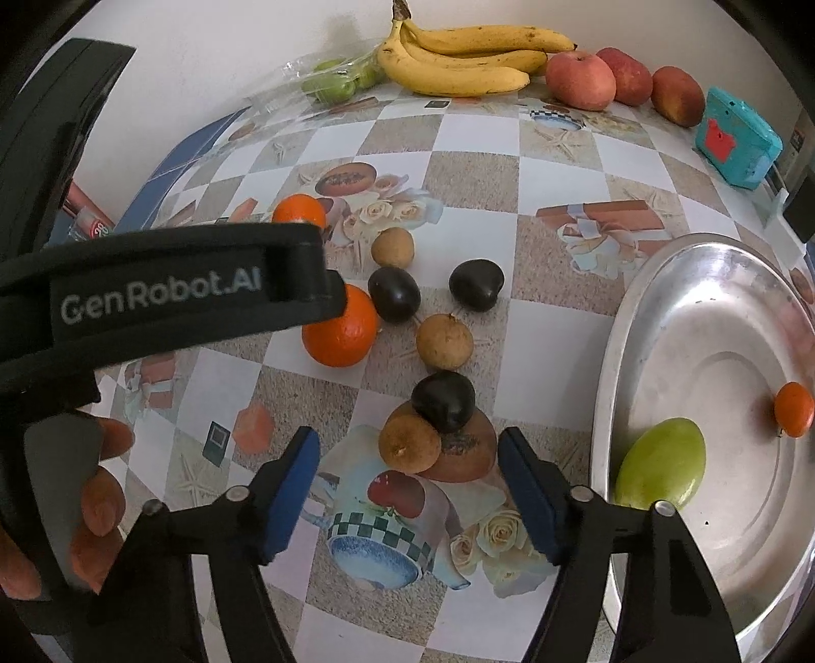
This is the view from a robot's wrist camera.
Moving the dark plum only sideways to close the gap with the green mango, does it go left or right?
Right
Measuring x from the photo's centre, increasing to the left, is the green mango's horizontal error negative or positive?
Negative
